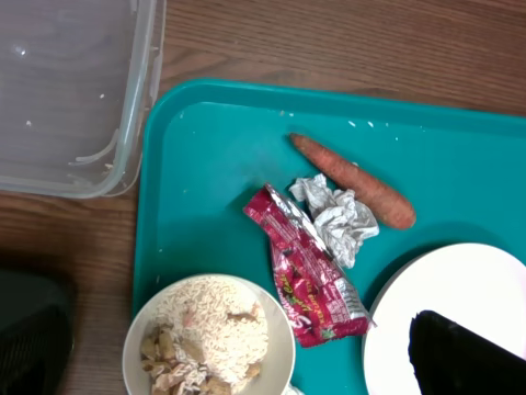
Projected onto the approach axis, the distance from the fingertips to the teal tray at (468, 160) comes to 242 millimetres.
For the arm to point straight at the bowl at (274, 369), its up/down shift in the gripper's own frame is 161 millimetres down.
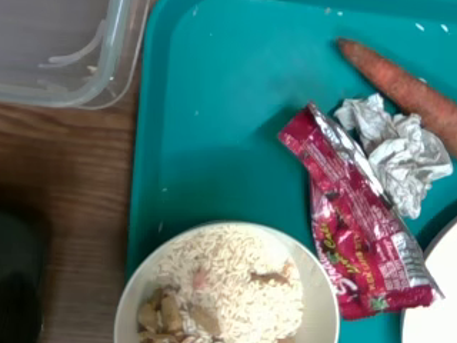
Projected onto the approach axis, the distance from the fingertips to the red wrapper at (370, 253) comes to 140 millimetres.
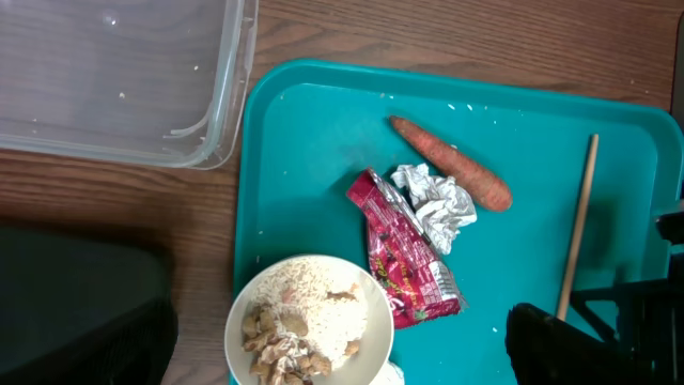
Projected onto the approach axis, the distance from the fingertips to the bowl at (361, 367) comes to 109 millimetres.
